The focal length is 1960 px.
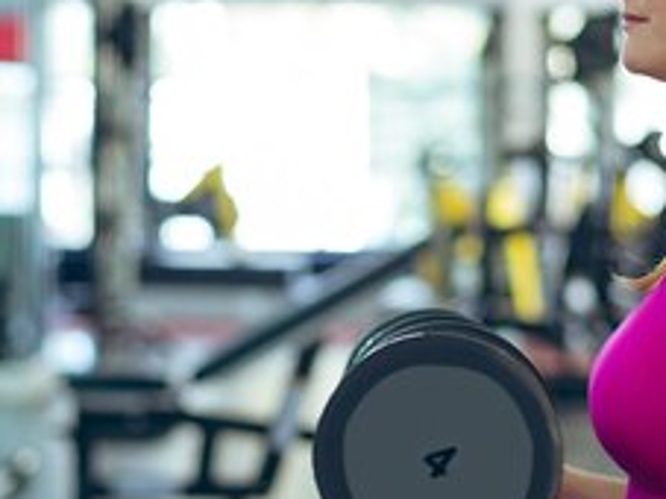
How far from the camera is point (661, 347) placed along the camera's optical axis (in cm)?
98

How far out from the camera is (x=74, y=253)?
432 inches

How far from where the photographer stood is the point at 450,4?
11.6 meters

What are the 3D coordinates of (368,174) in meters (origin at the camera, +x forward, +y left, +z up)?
(11.96, -0.22, 0.46)

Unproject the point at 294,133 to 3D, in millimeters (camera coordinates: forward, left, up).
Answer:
(11980, 231, 705)

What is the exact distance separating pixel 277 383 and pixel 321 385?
24cm

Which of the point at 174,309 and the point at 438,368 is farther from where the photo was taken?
the point at 174,309

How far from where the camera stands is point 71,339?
1029cm

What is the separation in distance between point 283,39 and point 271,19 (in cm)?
14

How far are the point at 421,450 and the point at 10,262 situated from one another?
679 cm

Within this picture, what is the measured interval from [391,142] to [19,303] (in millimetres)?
4655

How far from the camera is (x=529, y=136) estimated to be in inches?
441

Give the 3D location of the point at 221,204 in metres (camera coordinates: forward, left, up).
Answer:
(11.03, 0.62, 0.25)

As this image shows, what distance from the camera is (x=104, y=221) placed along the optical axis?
7169 millimetres

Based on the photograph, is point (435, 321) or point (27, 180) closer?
point (435, 321)

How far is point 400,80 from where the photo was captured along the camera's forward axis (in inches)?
466

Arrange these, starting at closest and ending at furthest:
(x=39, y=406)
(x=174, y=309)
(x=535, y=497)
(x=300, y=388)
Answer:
(x=535, y=497)
(x=300, y=388)
(x=39, y=406)
(x=174, y=309)

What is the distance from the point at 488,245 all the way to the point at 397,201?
4.40 m

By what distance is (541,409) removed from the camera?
2.92 feet

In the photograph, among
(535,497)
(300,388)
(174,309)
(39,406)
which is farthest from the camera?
(174,309)

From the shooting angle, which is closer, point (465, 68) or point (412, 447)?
point (412, 447)

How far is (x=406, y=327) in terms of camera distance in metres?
0.98

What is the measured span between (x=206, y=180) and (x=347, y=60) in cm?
135
